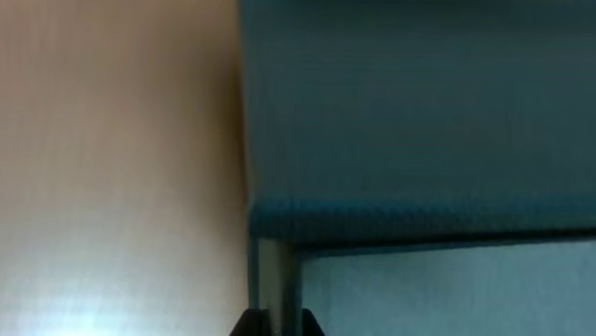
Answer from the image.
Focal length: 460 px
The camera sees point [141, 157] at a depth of 0.200m.
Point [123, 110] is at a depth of 0.199m.
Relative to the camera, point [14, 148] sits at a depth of 0.188m.
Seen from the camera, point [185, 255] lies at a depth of 0.204m.
